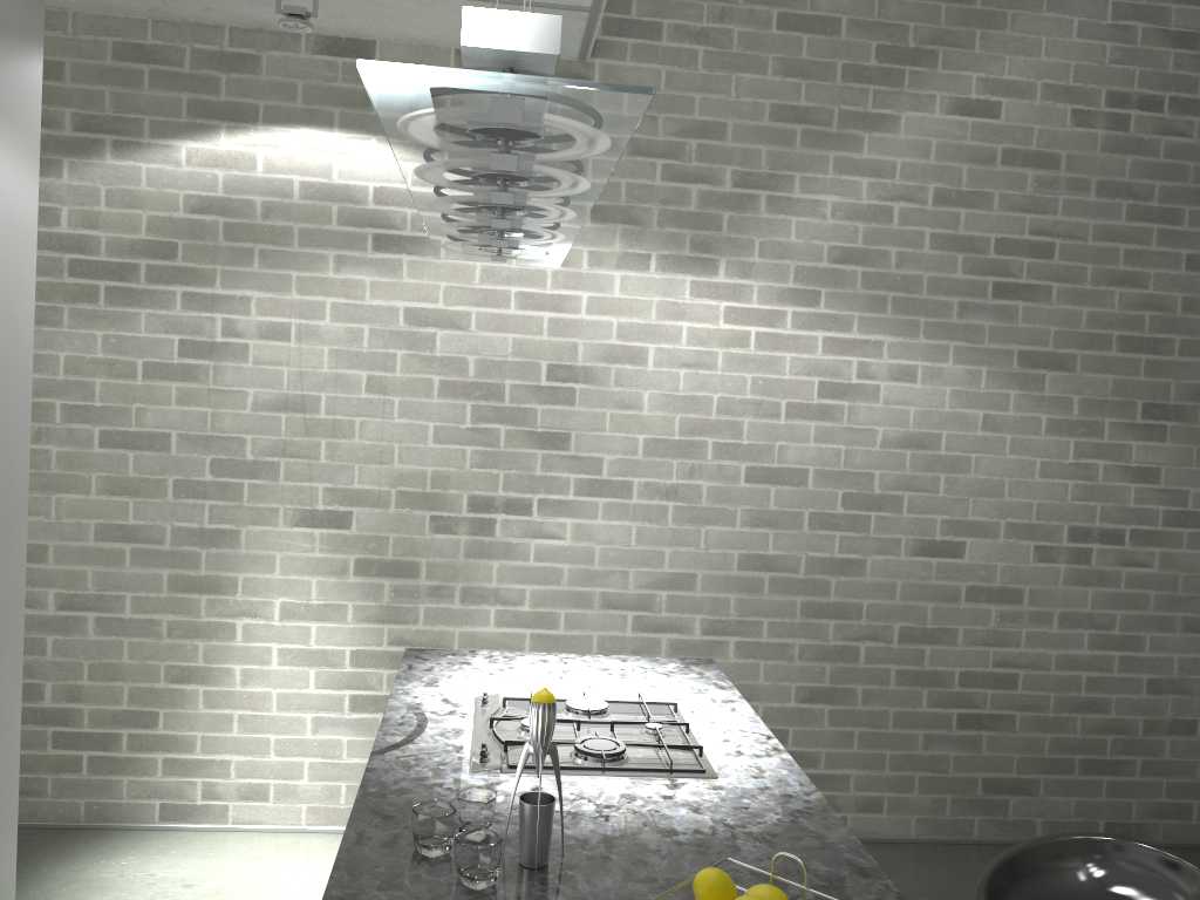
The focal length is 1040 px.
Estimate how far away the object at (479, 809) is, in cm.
177.0
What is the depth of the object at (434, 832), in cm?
170.1
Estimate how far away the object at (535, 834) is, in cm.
167.7
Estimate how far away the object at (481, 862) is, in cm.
160.2
